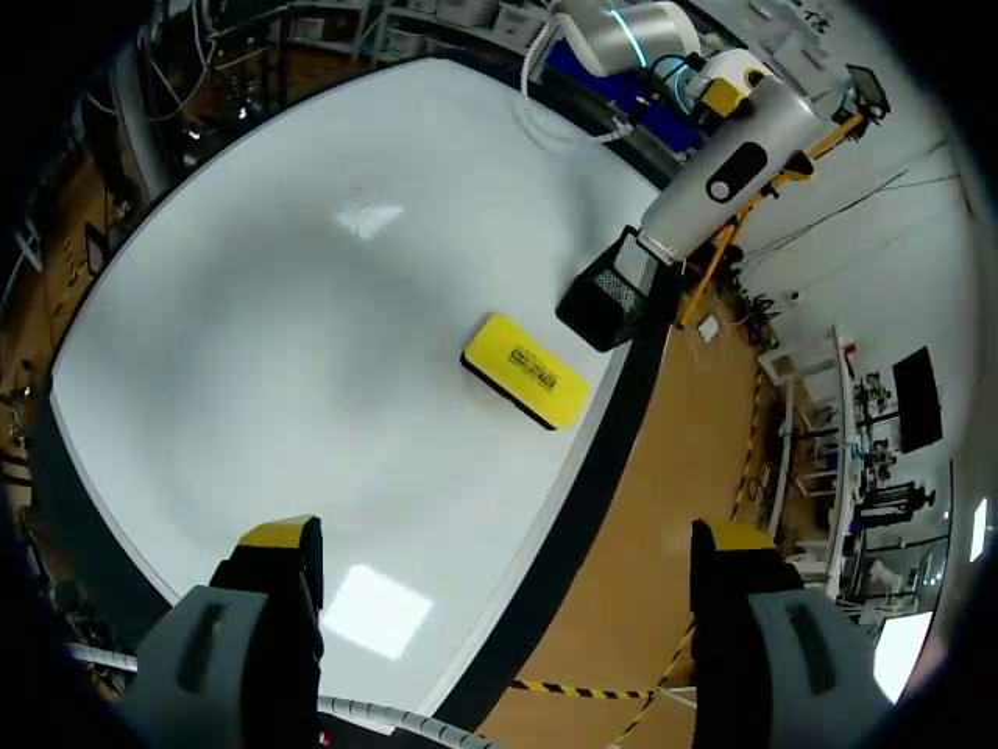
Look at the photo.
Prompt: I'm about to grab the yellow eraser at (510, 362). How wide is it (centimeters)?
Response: ~5 cm

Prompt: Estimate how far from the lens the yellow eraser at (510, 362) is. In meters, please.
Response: ~0.27 m

